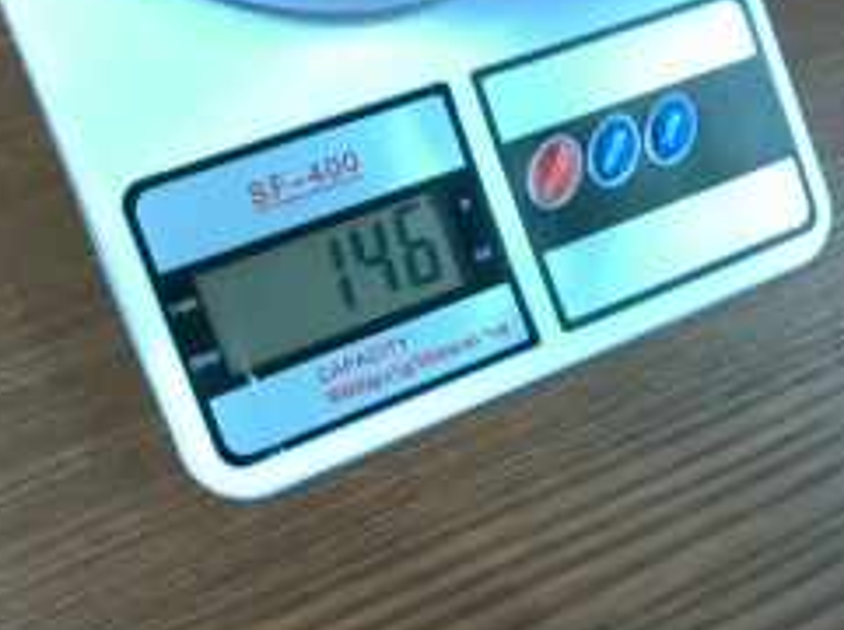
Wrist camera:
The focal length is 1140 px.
- Measure the width of the display from the image.
- About 0.8 inches.
- In this picture, how far from the camera is the display?
- Somewhere near 8.6 inches.
- What's the 3D distance the white digital scale at x=446, y=162 to the display at x=362, y=267?
- The distance is about 1.1 inches.
- Measure the display for me, longest side.
- around 1.9 inches
